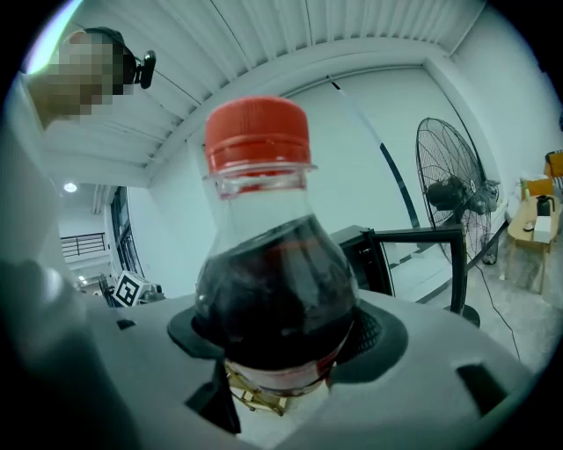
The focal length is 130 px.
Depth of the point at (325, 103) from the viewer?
44.0 in.
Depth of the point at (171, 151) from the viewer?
54.6 in.
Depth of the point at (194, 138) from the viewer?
52.7 in.
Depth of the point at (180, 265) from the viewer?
58.1 in.
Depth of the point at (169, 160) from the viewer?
57.1 in.
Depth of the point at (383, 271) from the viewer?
20.9 in.
